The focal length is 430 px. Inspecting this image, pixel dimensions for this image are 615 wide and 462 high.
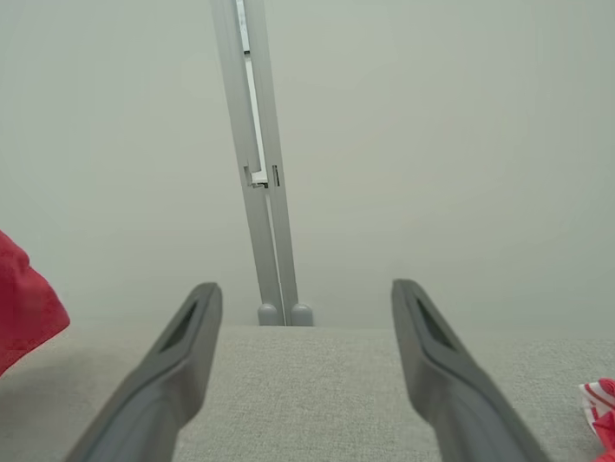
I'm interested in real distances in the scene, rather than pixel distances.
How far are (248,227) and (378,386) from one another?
1.580 ft

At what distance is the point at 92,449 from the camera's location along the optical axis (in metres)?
0.063

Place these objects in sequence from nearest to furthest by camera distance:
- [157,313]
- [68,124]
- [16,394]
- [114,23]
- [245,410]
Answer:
[245,410] < [16,394] < [114,23] < [68,124] < [157,313]

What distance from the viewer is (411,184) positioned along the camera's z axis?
0.707 m

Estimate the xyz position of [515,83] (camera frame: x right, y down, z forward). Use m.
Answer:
(0.299, -0.211, 0.637)

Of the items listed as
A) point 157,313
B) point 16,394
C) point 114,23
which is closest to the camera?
point 16,394

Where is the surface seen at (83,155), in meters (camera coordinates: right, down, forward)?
(-0.427, -0.144, 0.806)

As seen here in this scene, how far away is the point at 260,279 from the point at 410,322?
2.412 feet

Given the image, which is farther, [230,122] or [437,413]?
[230,122]

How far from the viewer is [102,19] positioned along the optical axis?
2.373 ft

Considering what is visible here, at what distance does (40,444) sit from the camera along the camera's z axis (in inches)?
12.71

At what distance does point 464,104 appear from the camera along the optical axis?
65.8 centimetres

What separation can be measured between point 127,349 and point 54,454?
156mm

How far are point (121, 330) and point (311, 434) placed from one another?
310mm

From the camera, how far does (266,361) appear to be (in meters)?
0.413

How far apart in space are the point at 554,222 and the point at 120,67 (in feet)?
2.500

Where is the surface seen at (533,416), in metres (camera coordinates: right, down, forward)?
(0.167, 0.137, 0.311)

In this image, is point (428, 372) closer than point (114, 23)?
Yes

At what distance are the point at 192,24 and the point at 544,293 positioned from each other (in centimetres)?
72.6

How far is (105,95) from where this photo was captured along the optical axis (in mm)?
762

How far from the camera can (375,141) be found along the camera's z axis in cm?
69.8

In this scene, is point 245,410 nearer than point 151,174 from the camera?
Yes

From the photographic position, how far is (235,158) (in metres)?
0.754
